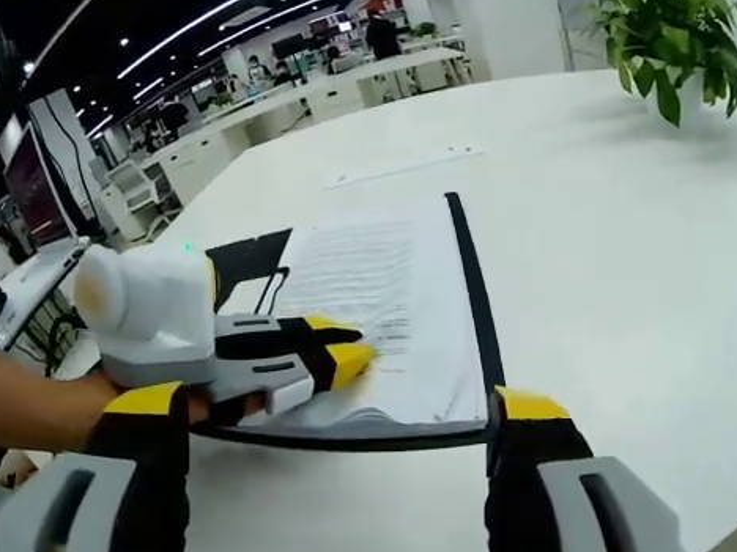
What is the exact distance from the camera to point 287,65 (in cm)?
482.8

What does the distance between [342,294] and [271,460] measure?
0.165 m

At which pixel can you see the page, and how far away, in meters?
[381, 280], 0.315 meters

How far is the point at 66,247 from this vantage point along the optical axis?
0.410 m

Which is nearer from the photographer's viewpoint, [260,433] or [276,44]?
[260,433]

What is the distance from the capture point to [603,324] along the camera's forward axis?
208mm

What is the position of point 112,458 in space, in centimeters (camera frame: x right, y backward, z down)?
(-8.3, -7.4, 6.5)

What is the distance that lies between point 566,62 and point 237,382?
330.2 cm

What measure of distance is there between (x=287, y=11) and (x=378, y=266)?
6702 millimetres

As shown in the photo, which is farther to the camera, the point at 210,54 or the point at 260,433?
the point at 210,54

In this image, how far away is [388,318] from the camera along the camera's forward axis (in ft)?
0.898

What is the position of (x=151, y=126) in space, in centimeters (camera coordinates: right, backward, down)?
(-337.3, -402.6, -233.2)

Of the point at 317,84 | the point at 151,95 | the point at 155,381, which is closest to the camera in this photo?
the point at 155,381

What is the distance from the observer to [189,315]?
13.9cm

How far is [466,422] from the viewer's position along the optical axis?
18.7 cm

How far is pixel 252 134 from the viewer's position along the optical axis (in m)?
2.897

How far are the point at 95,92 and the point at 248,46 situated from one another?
302.1cm

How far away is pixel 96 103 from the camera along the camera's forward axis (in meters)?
3.688
